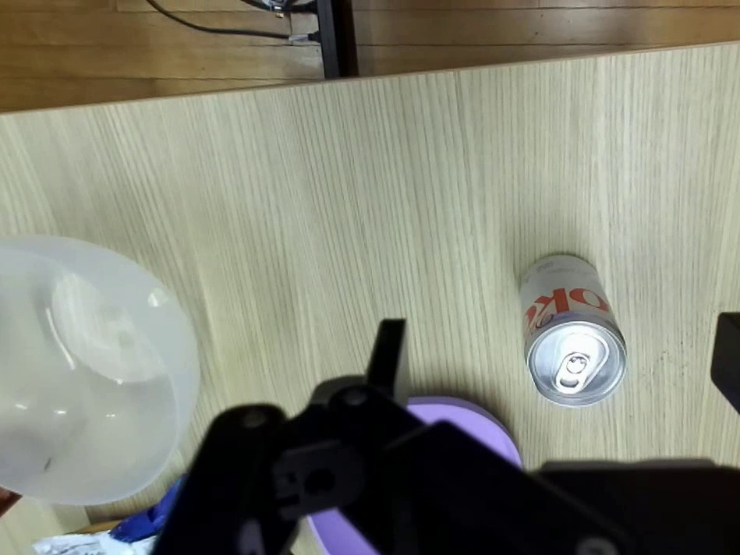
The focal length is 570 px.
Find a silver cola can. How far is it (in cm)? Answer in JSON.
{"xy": [575, 344], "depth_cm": 30.6}
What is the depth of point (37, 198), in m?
0.418
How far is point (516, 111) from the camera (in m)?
0.365
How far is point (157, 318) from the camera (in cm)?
37.1
